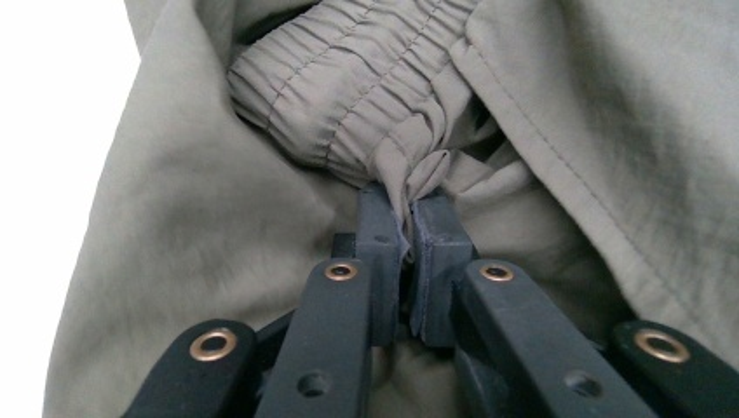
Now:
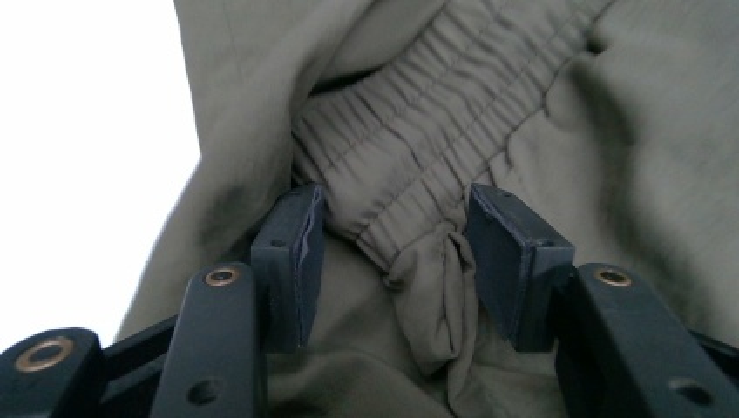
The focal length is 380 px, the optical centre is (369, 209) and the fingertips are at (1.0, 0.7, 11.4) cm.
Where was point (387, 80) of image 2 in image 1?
[329, 6]
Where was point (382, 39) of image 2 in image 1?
out of view
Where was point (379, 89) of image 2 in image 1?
[320, 16]
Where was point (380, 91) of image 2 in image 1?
[322, 17]
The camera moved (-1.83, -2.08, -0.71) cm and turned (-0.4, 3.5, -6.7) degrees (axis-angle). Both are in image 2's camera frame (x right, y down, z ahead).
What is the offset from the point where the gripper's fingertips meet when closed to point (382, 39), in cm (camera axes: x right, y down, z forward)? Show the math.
In image 1: out of view, so can't triangulate
Depth ≈ 11.9 cm
Right of the camera = (x - centre x) * depth / focal length = (382 - 369) * 11.9 / 380 = 0.4 cm
Down from the camera = (y - centre y) * depth / focal length = (39 - 209) * 11.9 / 380 = -5.3 cm
Offset = (right, down, depth) - fingertips = (0.4, -5.3, 11.9) - (1.0, 0.7, 11.4) = (-0.6, -6.0, 0.5) cm
Between the fingers? no
